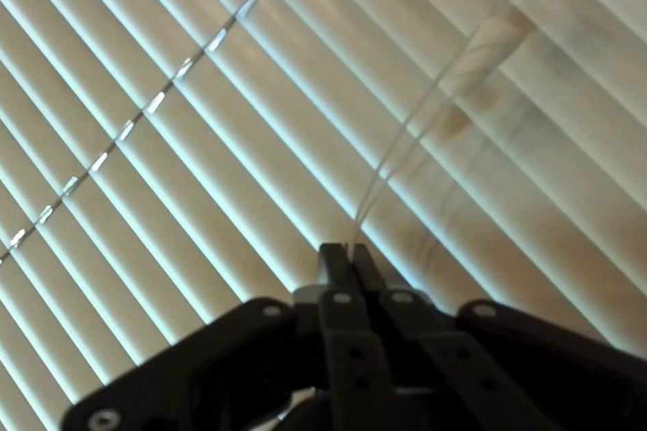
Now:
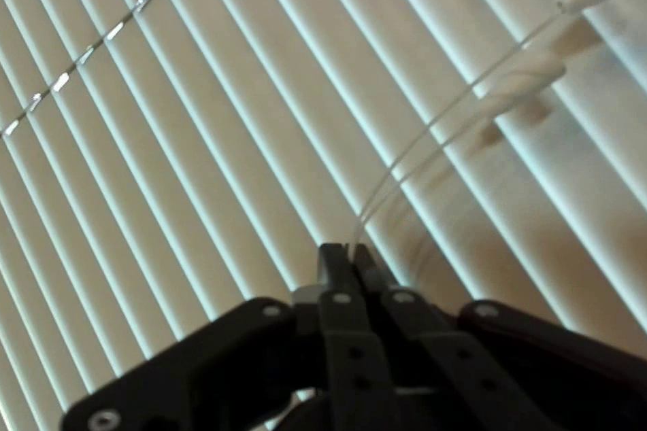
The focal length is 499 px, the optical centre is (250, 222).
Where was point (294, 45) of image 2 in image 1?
[158, 279]
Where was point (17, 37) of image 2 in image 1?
out of view
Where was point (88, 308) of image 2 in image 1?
out of view
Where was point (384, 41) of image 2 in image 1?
[233, 276]
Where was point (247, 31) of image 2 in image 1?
[115, 267]
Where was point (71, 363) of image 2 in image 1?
out of view
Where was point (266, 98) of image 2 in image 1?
[141, 327]
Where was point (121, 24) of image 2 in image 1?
out of view
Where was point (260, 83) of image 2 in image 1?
[133, 313]
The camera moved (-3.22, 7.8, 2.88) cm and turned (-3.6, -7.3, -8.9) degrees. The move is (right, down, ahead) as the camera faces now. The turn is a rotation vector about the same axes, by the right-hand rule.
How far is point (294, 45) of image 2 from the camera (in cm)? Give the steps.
Match in image 1: (158, 279)
Lens distortion: small
Without the rotation = (158, 279) rotated by (3.6, 7.3, 8.9) degrees = (217, 237)
Disparity in y = 237 - 45 = 192 px
Pixels from centre = 237 - 222 = 15 px
Depth = (focal length * move down - pixels from centre * move ahead) / disparity = (499 * 7.8 - 15 * 2.88) / 192 = (3892.2 - 43.2) / 192 = 3849 / 192 = 20.0 cm
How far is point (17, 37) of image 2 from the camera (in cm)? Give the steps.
Match in image 1: out of view, so can't triangulate
Depth ~ 25.5 cm
